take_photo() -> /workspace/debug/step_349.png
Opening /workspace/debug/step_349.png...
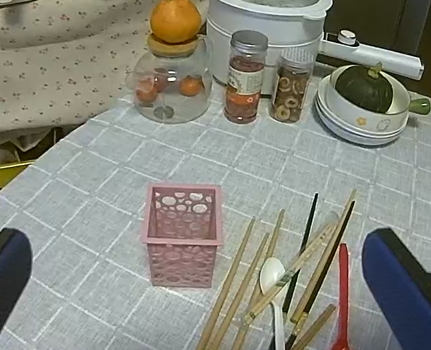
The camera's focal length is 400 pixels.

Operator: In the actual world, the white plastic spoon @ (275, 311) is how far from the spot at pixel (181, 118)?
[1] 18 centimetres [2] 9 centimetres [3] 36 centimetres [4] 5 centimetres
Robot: 3
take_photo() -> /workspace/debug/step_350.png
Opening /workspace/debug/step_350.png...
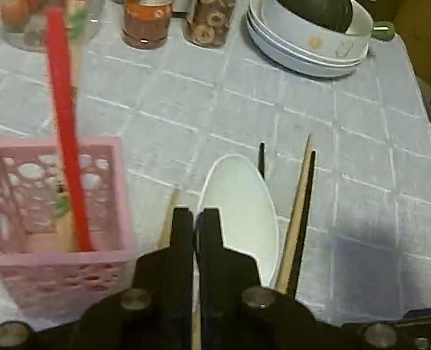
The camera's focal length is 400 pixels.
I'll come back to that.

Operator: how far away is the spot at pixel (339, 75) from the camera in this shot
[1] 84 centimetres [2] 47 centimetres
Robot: 2
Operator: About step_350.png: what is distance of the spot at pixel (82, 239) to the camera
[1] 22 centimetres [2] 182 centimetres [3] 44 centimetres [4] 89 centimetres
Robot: 1
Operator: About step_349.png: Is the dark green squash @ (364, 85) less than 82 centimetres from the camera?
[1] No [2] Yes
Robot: 2
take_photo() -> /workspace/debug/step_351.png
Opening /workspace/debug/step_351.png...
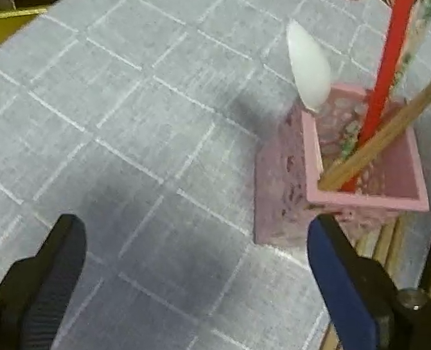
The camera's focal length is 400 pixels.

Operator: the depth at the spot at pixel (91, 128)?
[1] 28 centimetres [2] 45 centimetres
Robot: 1
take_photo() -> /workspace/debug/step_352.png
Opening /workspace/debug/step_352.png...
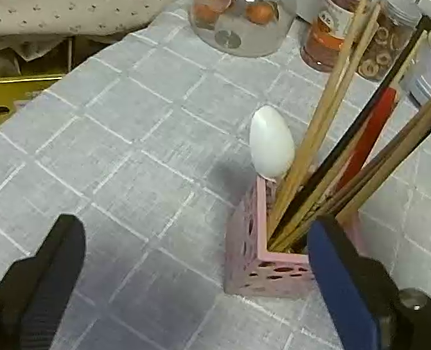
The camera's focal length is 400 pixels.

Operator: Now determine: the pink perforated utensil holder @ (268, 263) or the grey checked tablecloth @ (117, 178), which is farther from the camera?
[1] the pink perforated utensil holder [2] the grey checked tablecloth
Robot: 2
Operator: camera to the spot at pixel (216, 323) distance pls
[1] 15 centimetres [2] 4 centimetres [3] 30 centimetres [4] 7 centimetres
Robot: 3
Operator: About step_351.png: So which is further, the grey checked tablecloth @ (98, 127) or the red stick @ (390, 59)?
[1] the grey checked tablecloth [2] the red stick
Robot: 1
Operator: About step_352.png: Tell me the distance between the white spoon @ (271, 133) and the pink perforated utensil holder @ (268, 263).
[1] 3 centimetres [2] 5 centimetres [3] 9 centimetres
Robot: 3
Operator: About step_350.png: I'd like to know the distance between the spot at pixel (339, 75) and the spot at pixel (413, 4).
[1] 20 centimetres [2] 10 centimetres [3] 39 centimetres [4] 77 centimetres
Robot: 4
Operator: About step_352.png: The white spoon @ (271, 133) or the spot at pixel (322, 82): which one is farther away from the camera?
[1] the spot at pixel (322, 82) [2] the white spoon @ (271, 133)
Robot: 1
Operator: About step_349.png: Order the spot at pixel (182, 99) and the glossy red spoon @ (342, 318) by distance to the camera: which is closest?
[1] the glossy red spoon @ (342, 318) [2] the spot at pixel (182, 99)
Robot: 1
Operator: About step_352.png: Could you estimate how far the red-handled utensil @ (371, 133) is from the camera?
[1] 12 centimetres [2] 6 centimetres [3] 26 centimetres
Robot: 3
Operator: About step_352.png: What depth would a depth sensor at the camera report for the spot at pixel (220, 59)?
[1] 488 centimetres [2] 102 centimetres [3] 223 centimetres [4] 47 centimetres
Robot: 4
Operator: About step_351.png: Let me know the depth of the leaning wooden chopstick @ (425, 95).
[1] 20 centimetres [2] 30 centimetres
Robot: 1
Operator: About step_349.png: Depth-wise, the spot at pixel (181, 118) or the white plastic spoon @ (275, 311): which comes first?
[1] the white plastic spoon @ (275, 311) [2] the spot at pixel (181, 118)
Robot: 1
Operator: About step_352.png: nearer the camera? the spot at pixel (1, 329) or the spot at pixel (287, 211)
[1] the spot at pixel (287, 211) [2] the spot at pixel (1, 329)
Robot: 2
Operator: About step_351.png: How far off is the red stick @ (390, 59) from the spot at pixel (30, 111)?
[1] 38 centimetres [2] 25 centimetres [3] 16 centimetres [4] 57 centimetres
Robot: 2
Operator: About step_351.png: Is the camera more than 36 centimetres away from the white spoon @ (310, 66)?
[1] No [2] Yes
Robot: 1
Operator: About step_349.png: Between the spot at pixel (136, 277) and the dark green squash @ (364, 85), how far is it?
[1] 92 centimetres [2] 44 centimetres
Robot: 2
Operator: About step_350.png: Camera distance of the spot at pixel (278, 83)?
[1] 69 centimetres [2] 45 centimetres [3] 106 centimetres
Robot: 2
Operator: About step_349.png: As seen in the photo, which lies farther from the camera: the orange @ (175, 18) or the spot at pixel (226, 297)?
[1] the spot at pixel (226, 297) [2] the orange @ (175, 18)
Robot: 2
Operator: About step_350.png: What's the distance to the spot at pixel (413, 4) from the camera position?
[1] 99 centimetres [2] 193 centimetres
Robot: 1
